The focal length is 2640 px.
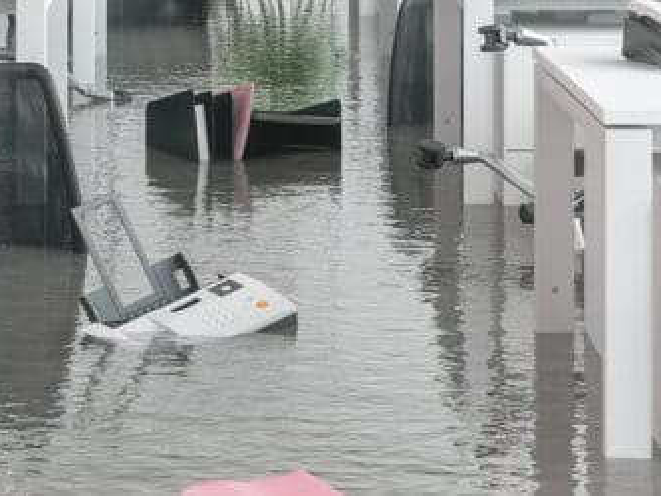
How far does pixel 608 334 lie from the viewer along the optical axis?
14.7 ft

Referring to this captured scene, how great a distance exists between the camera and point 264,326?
5.78 meters

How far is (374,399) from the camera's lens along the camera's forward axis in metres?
5.09

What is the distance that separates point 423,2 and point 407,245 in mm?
2369

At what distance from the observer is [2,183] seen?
6686mm

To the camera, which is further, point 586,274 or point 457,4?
point 457,4

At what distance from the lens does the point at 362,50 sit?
40.7 ft

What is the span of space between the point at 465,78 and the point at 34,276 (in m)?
1.70

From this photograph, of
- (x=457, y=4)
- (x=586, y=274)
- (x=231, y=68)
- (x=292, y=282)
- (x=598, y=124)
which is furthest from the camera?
(x=231, y=68)

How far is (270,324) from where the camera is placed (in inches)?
228

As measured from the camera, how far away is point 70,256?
6709 mm

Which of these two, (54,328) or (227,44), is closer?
(54,328)

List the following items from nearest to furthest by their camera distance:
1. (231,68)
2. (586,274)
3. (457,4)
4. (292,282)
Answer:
(586,274), (292,282), (457,4), (231,68)

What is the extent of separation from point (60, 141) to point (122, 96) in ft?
11.7

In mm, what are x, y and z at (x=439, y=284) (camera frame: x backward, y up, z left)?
(-6332, -88, -261)

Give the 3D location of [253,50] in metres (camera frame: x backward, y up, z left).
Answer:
(-12.20, 0.91, 0.36)

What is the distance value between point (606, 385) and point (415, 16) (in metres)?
4.76

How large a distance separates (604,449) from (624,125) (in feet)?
1.91

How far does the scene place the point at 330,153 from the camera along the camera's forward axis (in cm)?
873

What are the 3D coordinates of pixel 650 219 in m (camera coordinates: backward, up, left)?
(-4.46, 0.05, -0.54)

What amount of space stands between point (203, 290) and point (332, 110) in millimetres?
3146

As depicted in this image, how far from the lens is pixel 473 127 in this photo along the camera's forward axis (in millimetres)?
7605
